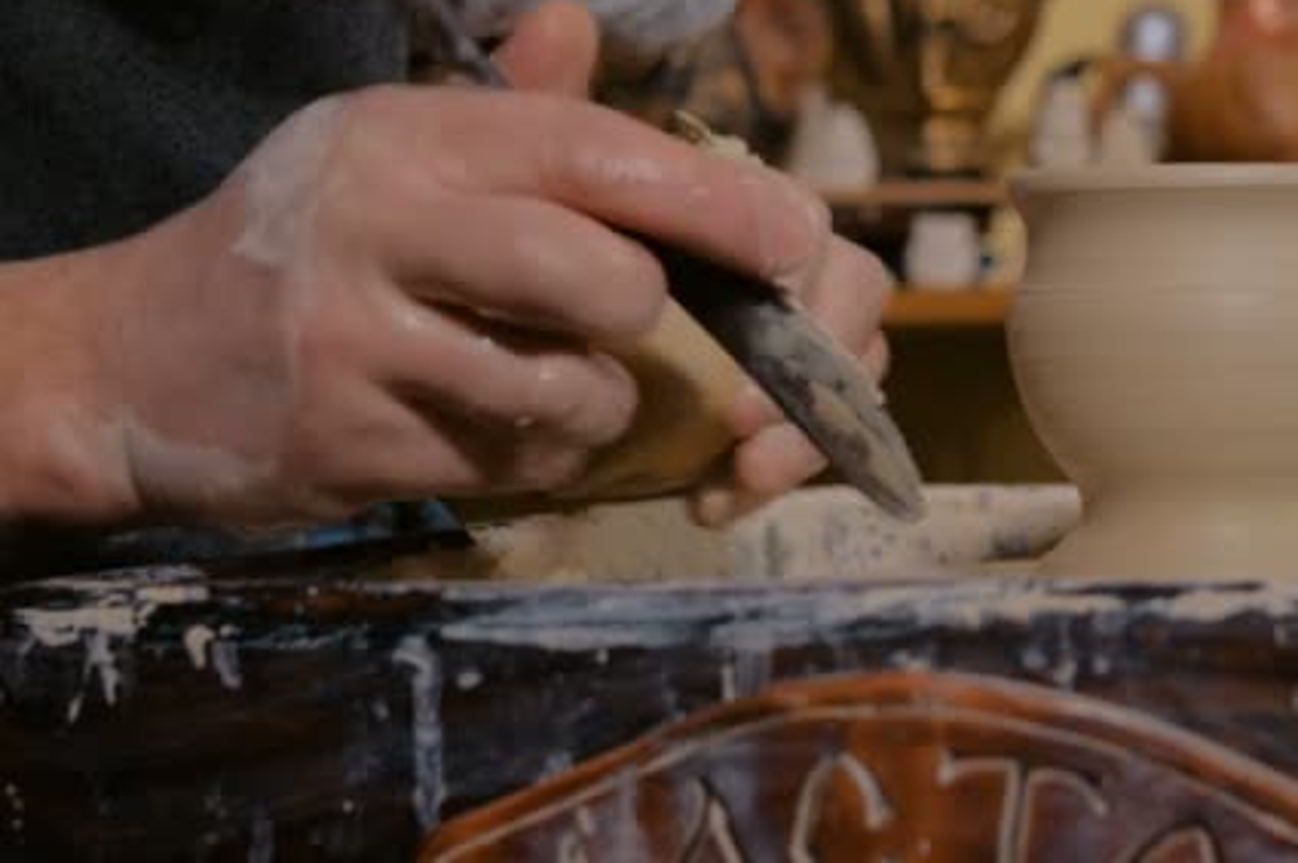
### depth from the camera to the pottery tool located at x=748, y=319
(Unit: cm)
82.2

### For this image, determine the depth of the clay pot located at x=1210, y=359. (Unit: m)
0.898

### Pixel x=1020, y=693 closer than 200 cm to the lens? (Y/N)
Y

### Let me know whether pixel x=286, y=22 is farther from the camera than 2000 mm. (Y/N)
N

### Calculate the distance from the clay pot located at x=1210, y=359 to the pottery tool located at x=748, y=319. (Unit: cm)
13.7

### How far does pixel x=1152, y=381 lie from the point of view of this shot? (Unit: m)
0.904

